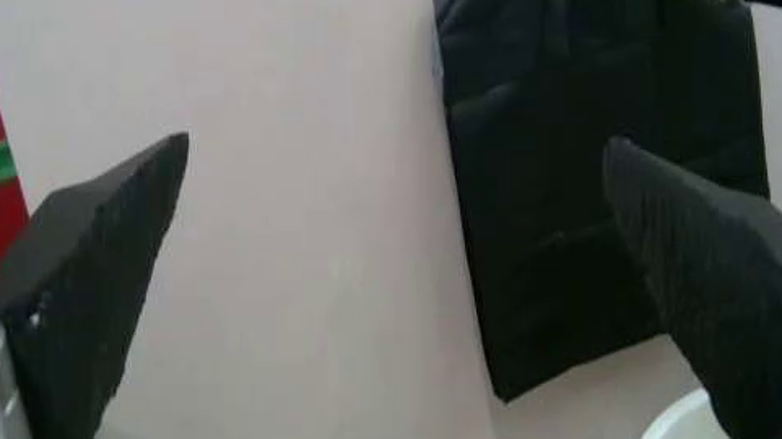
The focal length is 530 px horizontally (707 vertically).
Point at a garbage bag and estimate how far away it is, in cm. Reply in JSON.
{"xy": [566, 56], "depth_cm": 50.8}
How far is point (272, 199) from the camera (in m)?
0.561
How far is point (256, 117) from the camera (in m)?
0.547
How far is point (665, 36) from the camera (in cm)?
51.4
